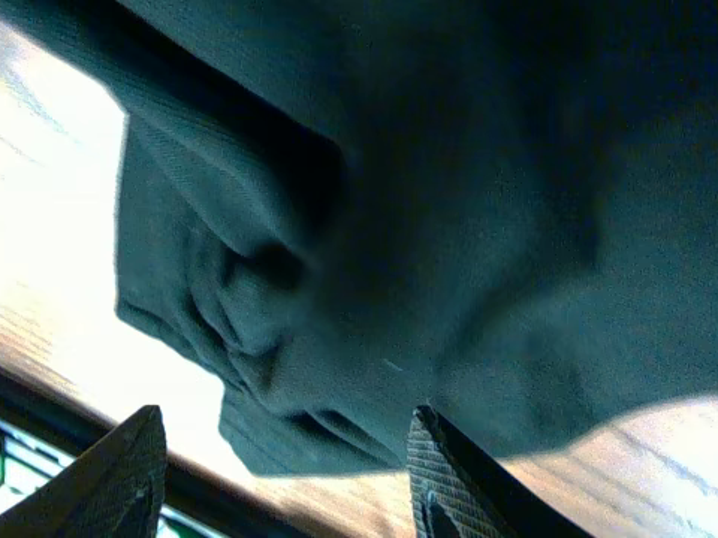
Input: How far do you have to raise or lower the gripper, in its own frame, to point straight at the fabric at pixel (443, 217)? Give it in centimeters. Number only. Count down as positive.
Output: -3
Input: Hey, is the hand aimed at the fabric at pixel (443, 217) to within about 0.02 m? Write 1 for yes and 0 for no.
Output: 0
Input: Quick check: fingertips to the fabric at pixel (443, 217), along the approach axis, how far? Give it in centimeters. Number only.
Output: 5
